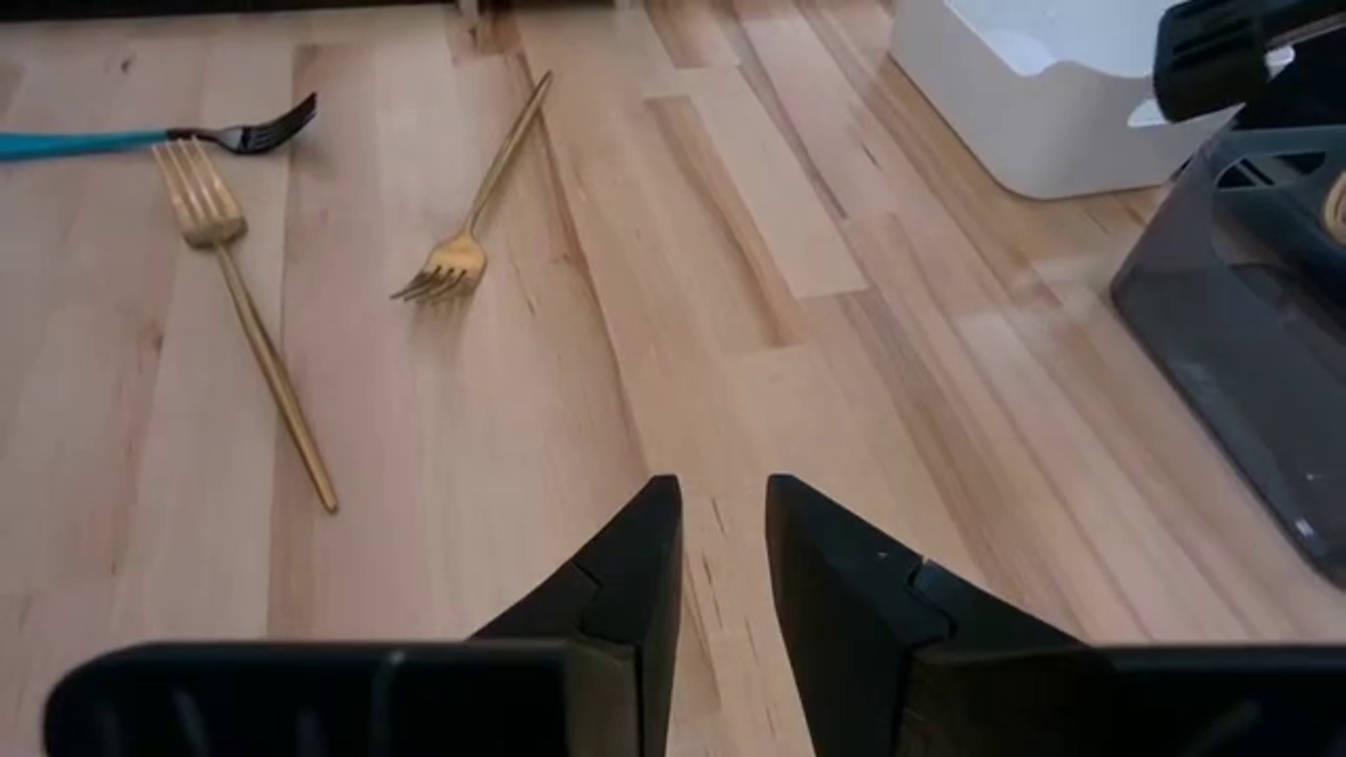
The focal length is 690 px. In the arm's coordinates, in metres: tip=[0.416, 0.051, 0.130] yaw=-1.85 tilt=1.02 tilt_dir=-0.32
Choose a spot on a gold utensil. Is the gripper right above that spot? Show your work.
Gold utensil: pixel (455, 263)
Where the gripper would land: (671, 705)
Gap right in the image ≈ -0.102 m
Gap up in the image ≈ 0.186 m
Image right, in the arm's axes = (cos(yaw), sin(yaw)) = (cos(-1.85), sin(-1.85)) = (-0.276, -0.961)
Image up, in the arm's axes = (-sin(yaw), cos(yaw)) = (0.961, -0.276)
Move = gap right × image right + gap up × image up = -0.102 × (-0.276, -0.961) + 0.186 × (0.961, -0.276) = (0.207, 0.047) m
New position = tip + move = (0.416, 0.051) + (0.207, 0.047) = (0.623, 0.098) m
Length of the move = √(0.207² + 0.047²) = 0.212 m
Lined up (within 0.02 m)? 0.212 ≥ 0.02, so no
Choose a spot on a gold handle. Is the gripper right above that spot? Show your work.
Gold handle: pixel (268, 358)
Where the gripper would land: (671, 705)
Gap right in the image ≈ -0.166 m
Gap up in the image ≈ 0.126 m
Image right, in the arm's axes = (cos(yaw), sin(yaw)) = (cos(-1.85), sin(-1.85)) = (-0.276, -0.961)
Image up, in the arm's axes = (-sin(yaw), cos(yaw)) = (0.961, -0.276)
Move = gap right × image right + gap up × image up = -0.166 × (-0.276, -0.961) + 0.126 × (0.961, -0.276) = (0.167, 0.125) m
New position = tip + move = (0.416, 0.051) + (0.167, 0.125) = (0.583, 0.176) m
Length of the move = √(0.167² + 0.125²) = 0.209 m
Lined up (within 0.02 m)? 0.209 ≥ 0.02, so no
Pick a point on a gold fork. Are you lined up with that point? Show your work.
Gold fork: pixel (207, 211)
Where the gripper would land: (671, 705)
Gap right in the image ≈ -0.222 m
Gap up in the image ≈ 0.207 m
Image right, in the arm's axes = (cos(yaw), sin(yaw)) = (cos(-1.85), sin(-1.85)) = (-0.276, -0.961)
Image up, in the arm's axes = (-sin(yaw), cos(yaw)) = (0.961, -0.276)
Move = gap right × image right + gap up × image up = -0.222 × (-0.276, -0.961) + 0.207 × (0.961, -0.276) = (0.260, 0.156) m
New position = tip + move = (0.416, 0.051) + (0.260, 0.156) = (0.676, 0.207) m
Length of the move = √(0.260² + 0.156²) = 0.303 m
Lined up (within 0.02 m)? 0.303 ≥ 0.02, so no
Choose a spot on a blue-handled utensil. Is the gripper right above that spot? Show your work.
Blue-handled utensil: pixel (249, 139)
Where the gripper would land: (671, 705)
Gap right in the image ≈ -0.224 m
Gap up in the image ≈ 0.266 m
Image right, in the arm's axes = (cos(yaw), sin(yaw)) = (cos(-1.85), sin(-1.85)) = (-0.276, -0.961)
Image up, in the arm's axes = (-sin(yaw), cos(yaw)) = (0.961, -0.276)
Move = gap right × image right + gap up × image up = -0.224 × (-0.276, -0.961) + 0.266 × (0.961, -0.276) = (0.317, 0.142) m
New position = tip + move = (0.416, 0.051) + (0.317, 0.142) = (0.733, 0.193) m
Length of the move = √(0.317² + 0.142²) = 0.347 m
Lined up (within 0.02 m)? 0.347 ≥ 0.02, so no
